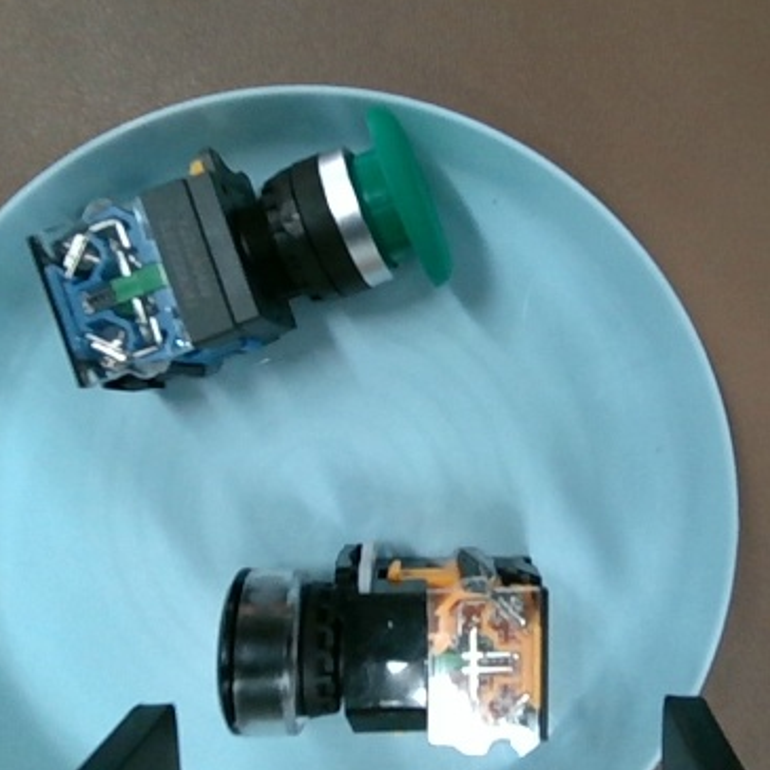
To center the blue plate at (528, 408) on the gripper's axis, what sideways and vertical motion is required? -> 0.9 in to the right / 2.3 in up
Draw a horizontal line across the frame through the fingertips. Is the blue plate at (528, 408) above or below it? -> above
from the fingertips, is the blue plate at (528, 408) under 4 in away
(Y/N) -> Y
